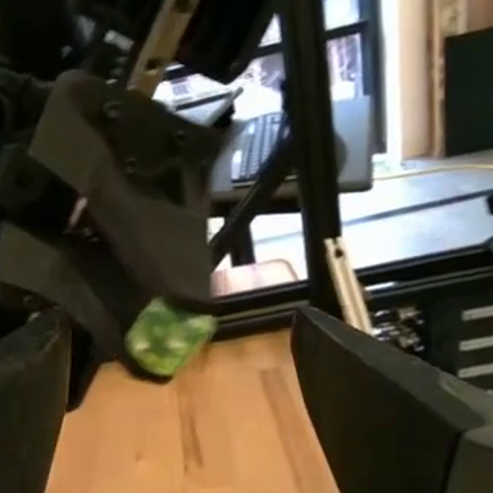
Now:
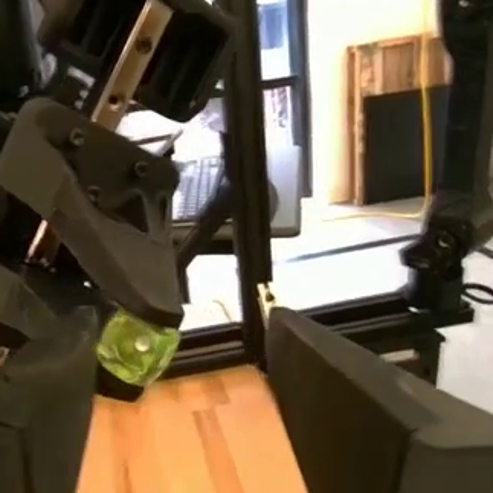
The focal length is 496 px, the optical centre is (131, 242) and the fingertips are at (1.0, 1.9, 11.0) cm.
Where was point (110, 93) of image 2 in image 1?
[149, 58]
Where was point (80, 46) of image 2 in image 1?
[116, 8]
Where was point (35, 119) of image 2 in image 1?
[68, 94]
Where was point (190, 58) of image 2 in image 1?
[234, 14]
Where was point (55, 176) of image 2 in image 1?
[90, 153]
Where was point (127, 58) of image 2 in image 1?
[164, 19]
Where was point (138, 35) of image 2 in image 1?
out of view
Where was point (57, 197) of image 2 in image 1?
[92, 175]
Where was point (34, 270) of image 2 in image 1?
[76, 242]
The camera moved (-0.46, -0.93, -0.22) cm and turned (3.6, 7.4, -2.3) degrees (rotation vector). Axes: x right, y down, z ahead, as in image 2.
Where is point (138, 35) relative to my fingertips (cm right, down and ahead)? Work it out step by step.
Match in image 1: out of view, so can't triangulate
Depth ~ 15.7 cm
Right of the camera = (x - centre x) * depth / focal length = (138 - 131) * 15.7 / 496 = 0.2 cm
Down from the camera = (y - centre y) * depth / focal length = (35 - 242) * 15.7 / 496 = -6.6 cm
Offset = (right, down, depth) - fingertips = (0.2, -6.6, 15.7) - (1.0, 1.9, 11.0) = (-0.8, -8.5, 4.7) cm
Would the fingertips close on that exact spot? no
